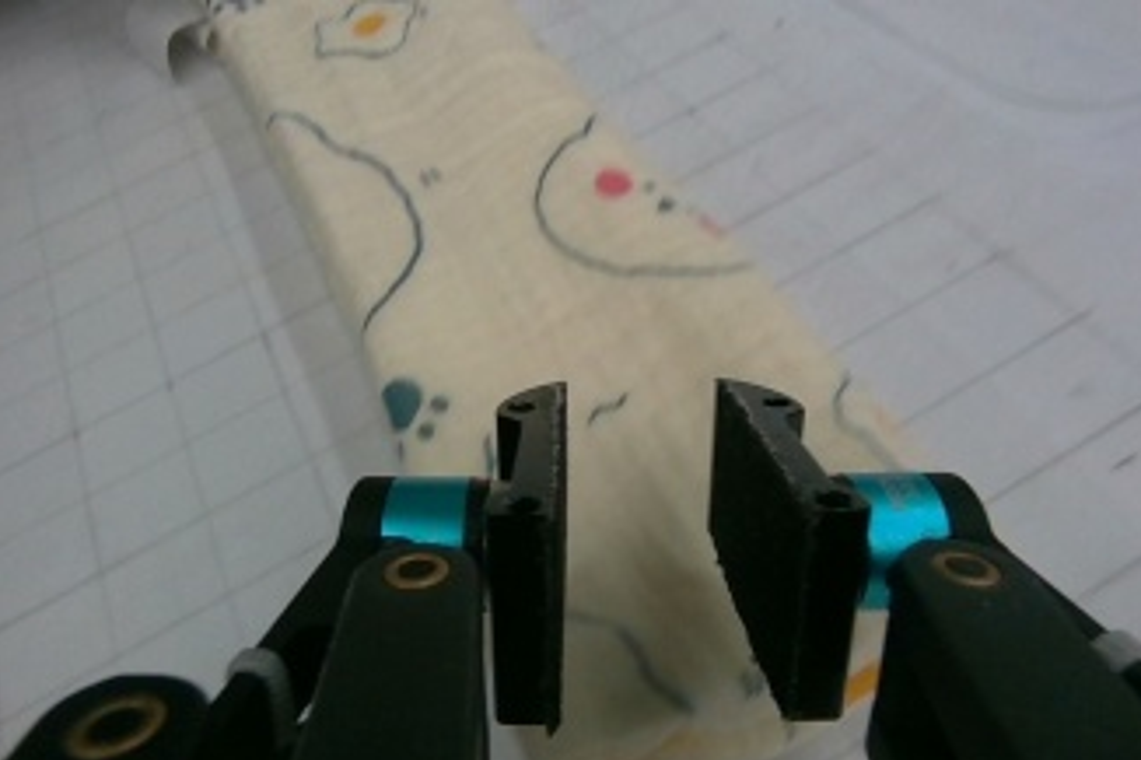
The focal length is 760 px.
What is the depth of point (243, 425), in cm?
16.5
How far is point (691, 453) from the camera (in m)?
0.109
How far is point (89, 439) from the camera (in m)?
0.172
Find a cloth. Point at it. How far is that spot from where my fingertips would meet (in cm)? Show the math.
Where the fingertips would meet: pixel (622, 464), depth ≈ 11.2 cm
Cloth: pixel (530, 264), depth ≈ 14.9 cm
Ahead = object depth - fingertip depth = 14.9 - 11.2 = 3.7 cm
Right of the fingertips ≈ -1.5 cm
Down from the fingertips ≈ -3.7 cm
Total distance = √(ahead² + right² + down²) = √(3.7² + (-1.5)² + (-3.7)²) = 5.4 cm
